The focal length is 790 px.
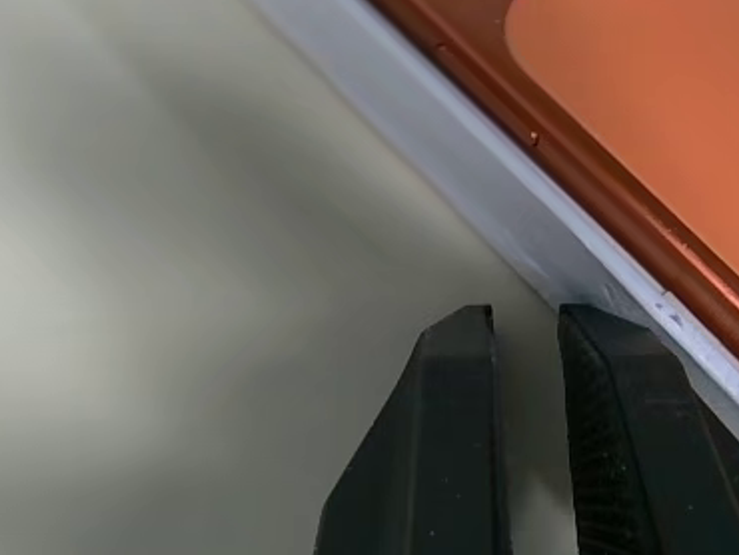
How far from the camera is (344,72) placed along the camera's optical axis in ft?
0.340

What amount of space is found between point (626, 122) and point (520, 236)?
1.8 centimetres

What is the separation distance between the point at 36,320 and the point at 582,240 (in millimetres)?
65

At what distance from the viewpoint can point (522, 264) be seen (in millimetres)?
98

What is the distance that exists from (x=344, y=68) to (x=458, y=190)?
22mm

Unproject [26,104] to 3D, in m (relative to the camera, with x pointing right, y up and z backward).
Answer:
(-0.045, 0.023, -0.107)

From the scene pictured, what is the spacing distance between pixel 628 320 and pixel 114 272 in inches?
2.46

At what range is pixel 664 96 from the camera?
0.091 metres

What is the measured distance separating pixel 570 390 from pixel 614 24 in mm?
45

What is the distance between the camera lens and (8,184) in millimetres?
104

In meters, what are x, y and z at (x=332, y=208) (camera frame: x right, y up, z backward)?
(-0.005, 0.009, -0.107)

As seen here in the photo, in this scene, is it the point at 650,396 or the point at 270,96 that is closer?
the point at 650,396

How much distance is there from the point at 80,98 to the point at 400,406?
6.6 centimetres

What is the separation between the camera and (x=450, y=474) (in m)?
0.063

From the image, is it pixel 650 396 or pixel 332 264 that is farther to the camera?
pixel 332 264

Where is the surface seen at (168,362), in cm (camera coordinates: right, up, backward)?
(-2.4, -1.0, -9.8)

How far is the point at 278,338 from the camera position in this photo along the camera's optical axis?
0.100m

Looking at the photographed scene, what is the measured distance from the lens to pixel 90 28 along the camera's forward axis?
0.112m

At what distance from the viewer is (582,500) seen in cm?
8.1

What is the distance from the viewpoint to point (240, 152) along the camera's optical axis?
0.108 metres
